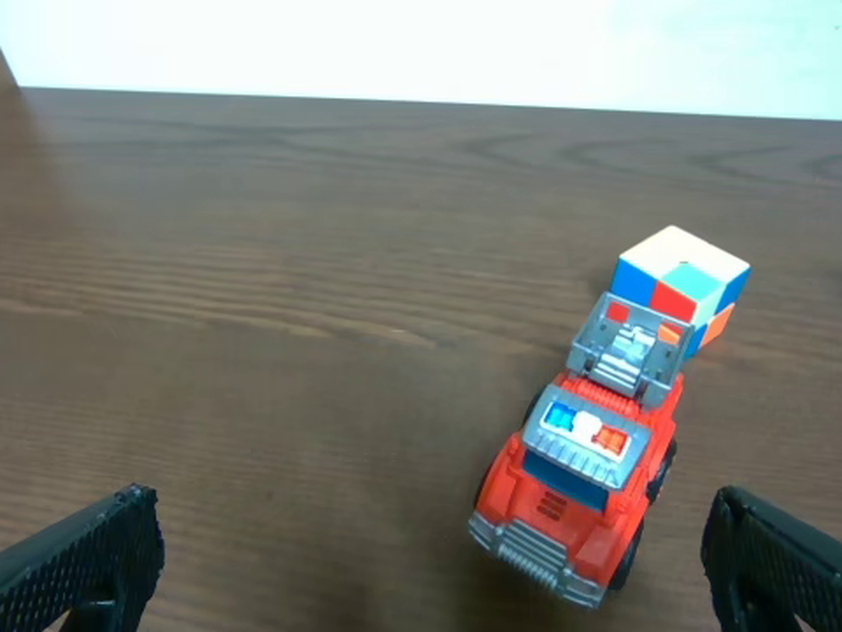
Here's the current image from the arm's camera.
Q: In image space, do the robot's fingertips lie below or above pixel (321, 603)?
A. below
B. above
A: B.
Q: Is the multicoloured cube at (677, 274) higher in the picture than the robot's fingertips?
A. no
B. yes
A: B.
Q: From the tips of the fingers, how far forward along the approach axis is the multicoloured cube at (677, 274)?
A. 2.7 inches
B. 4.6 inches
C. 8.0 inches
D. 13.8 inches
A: C.
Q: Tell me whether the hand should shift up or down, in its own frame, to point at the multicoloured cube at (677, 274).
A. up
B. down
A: B.
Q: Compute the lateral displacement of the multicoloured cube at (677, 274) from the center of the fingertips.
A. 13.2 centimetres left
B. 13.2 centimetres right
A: B.
